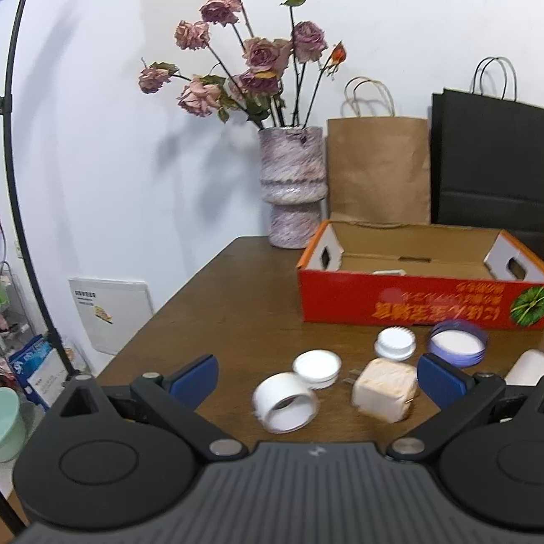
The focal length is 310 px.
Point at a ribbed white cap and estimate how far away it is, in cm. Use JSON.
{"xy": [395, 343], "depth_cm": 31.1}
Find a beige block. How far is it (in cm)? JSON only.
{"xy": [385, 389], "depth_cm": 22.9}
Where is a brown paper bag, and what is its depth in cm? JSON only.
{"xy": [378, 167], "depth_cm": 57.6}
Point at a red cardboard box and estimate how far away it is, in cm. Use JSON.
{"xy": [424, 299], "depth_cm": 33.7}
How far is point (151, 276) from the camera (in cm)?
84.3
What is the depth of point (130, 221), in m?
0.775
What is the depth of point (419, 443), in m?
0.061
